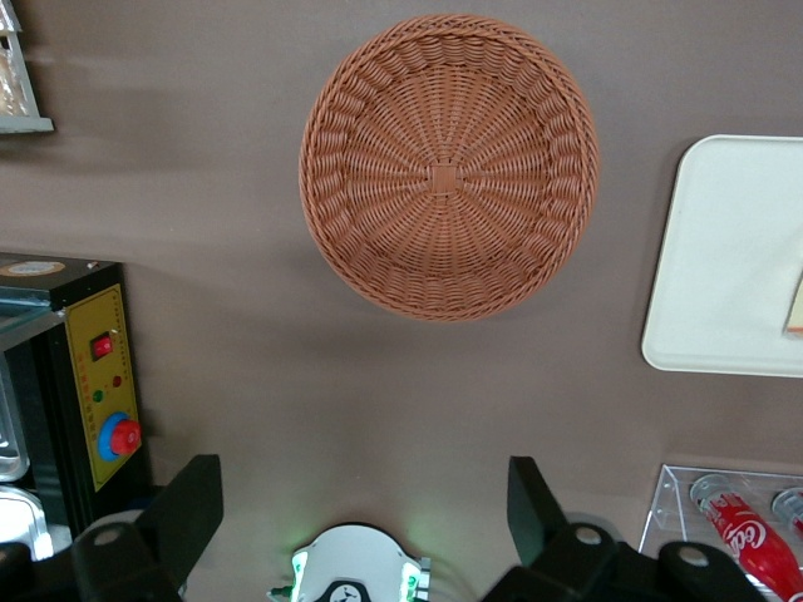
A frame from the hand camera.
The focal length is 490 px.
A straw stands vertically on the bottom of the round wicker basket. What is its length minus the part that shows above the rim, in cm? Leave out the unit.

5

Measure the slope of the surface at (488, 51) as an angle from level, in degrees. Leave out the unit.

62

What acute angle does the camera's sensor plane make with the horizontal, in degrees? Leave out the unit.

19

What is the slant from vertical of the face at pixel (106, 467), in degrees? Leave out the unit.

6

